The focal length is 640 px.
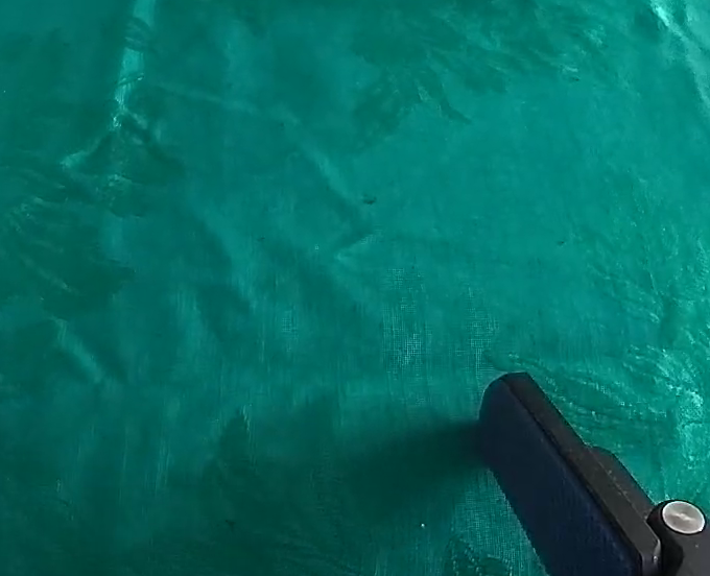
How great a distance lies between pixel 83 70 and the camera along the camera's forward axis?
0.145m

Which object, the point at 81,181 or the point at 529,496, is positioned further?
the point at 81,181

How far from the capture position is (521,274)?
0.454 ft

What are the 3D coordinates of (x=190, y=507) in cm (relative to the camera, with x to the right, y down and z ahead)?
(-2.6, 3.8, 10.4)

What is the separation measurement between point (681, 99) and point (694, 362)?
9.0 cm

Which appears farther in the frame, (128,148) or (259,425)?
(128,148)

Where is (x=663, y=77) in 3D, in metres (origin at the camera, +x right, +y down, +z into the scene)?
(0.103, -0.062, 0.185)

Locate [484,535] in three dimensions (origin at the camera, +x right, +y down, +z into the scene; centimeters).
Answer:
(2.5, 4.5, 11.1)

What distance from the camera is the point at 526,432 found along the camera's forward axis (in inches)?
4.01

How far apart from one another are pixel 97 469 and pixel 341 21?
0.430 feet

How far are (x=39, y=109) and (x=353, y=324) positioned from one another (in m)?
0.090

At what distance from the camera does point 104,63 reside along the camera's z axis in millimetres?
147

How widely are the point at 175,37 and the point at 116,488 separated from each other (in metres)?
0.115

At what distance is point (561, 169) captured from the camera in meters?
0.156

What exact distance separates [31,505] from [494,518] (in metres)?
0.082

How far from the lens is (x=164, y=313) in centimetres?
11.9

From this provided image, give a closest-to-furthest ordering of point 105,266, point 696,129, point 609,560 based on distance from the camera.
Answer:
point 609,560 < point 105,266 < point 696,129

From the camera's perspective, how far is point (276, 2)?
0.168 meters

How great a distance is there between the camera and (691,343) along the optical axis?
0.454ft

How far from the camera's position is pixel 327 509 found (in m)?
0.109

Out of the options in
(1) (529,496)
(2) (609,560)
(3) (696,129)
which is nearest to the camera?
(2) (609,560)

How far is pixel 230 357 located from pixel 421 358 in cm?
3.7

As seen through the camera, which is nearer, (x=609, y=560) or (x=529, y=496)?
(x=609, y=560)
